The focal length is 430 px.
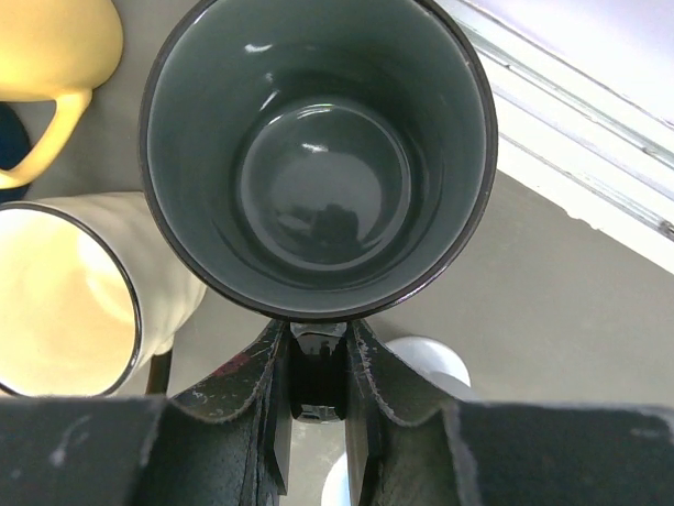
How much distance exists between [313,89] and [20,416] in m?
0.120

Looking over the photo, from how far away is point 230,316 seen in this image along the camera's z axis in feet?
0.856

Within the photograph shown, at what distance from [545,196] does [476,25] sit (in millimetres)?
94

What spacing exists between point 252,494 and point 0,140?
254 mm

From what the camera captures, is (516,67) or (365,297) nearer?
(365,297)

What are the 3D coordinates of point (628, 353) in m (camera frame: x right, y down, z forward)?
(0.166, 0.057, 0.244)

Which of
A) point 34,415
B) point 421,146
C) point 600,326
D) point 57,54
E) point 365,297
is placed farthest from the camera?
point 600,326

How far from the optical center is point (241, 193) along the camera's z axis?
0.136m

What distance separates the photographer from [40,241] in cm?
17.7

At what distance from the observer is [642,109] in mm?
215

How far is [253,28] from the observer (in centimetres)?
11.3

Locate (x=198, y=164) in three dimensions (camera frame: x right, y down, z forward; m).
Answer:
(-0.039, -0.025, 0.121)

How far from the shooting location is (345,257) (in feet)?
0.454

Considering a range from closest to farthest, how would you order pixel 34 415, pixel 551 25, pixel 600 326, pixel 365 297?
pixel 34 415, pixel 365 297, pixel 551 25, pixel 600 326

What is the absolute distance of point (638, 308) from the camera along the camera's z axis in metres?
0.238

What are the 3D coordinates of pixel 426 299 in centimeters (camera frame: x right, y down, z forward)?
(5.1, 2.7, 24.8)

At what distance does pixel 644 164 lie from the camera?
0.222 meters

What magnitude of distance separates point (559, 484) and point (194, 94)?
116mm

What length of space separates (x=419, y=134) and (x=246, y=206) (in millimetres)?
58

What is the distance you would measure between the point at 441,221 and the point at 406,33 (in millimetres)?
50

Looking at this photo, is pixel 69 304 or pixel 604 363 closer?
pixel 69 304

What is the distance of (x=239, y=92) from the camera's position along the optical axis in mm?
124

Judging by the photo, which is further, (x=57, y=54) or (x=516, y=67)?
(x=516, y=67)
